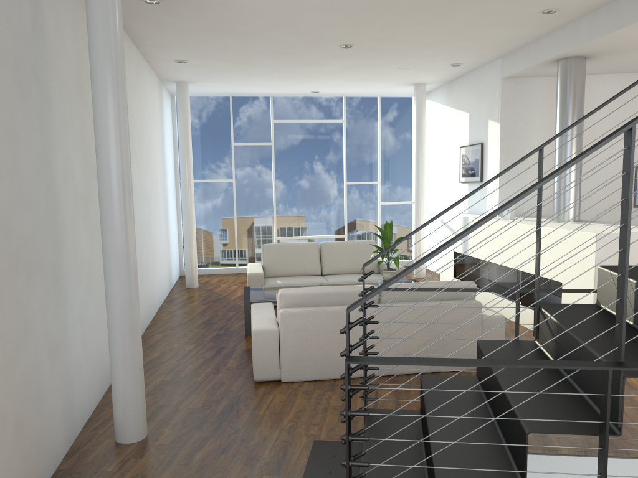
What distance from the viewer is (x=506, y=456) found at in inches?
68.2

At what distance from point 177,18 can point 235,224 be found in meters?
3.86

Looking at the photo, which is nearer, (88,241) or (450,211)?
(88,241)

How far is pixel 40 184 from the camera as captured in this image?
7.56ft

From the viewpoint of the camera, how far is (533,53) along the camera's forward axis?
4834 mm

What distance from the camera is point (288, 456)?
244 cm

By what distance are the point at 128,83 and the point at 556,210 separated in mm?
3690

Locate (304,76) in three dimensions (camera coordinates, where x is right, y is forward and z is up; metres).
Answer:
(-0.16, 6.19, 1.98)

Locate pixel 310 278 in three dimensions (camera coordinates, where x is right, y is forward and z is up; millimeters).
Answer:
(-87, 5716, -260)

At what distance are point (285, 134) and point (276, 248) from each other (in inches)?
88.6

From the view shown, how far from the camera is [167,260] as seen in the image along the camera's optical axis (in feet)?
20.8

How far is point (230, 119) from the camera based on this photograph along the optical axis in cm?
747

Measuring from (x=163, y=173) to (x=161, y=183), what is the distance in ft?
0.93

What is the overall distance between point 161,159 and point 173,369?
3163 mm

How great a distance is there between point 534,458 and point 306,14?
3182mm

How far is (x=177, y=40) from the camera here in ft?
15.0

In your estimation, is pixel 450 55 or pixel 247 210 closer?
pixel 450 55

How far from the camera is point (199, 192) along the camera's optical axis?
24.7 feet

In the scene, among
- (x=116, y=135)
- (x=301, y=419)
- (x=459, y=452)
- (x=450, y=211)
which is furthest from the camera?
(x=450, y=211)

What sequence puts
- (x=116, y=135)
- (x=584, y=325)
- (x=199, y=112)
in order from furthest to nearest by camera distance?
(x=199, y=112), (x=116, y=135), (x=584, y=325)

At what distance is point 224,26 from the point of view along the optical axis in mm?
4196

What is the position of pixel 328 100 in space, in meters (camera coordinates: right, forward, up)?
(0.13, 7.64, 2.12)

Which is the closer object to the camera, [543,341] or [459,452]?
[459,452]
